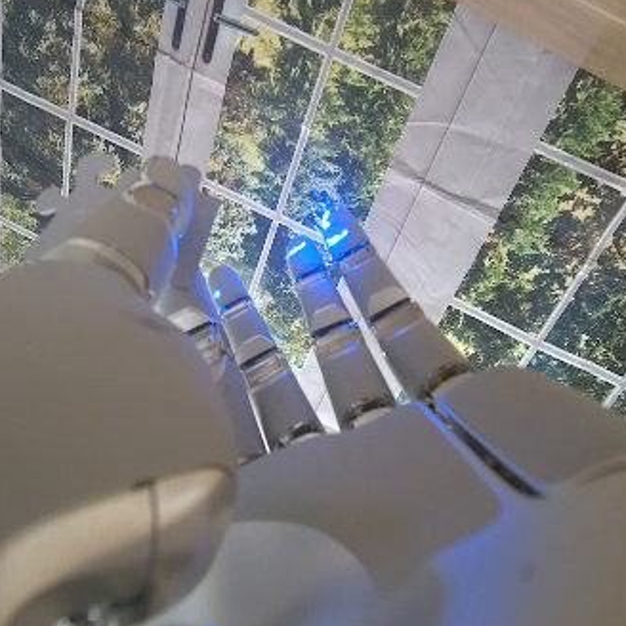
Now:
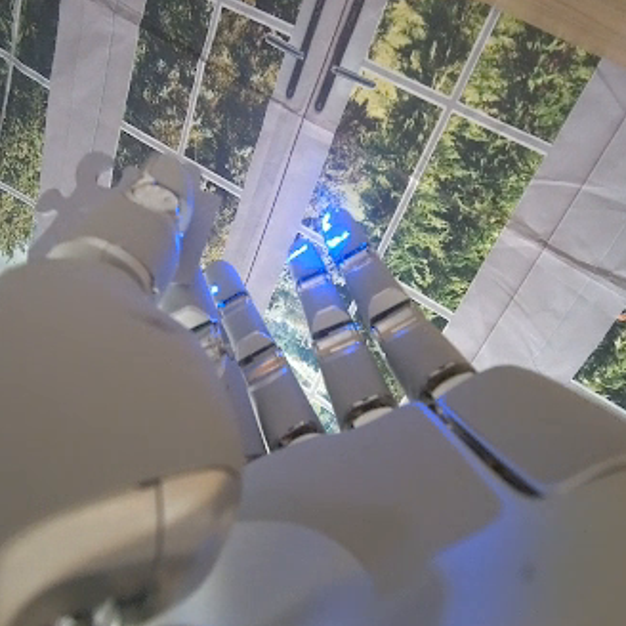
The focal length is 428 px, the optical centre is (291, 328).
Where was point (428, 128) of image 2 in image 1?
[313, 76]
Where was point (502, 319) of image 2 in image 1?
[393, 252]
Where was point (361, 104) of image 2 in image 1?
[248, 53]
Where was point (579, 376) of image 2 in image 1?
[458, 294]
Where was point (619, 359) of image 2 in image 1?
[488, 275]
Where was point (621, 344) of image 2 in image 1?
[489, 262]
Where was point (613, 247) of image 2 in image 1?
[478, 178]
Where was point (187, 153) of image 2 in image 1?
[79, 112]
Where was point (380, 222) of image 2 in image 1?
[279, 171]
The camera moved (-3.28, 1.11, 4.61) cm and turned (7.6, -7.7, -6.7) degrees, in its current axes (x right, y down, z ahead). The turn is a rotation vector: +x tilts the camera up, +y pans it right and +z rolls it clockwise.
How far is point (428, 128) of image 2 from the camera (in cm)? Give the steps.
Same point in image 1: (313, 76)
Lens distortion: small, but non-square pixels can throw off triangulation
Depth ~ 50.3 cm
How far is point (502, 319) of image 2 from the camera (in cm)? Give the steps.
Same point in image 1: (393, 252)
Lens distortion: small
Without the rotation = (393, 252) rotated by (-7.6, 7.7, 6.7) degrees = (460, 324)
Parallax in x = 460 - 502 = -42 px
Pixels from centre = 460 - 291 = 169 px
Depth = (focal length * move right - pixels from centre * move ahead) / parallax = (428 * (-3.28) - 169 * 4.61) / (-42) = (-1403.84 - 779.09) / (-42) = -2182.93 / (-42) = 52.0 cm
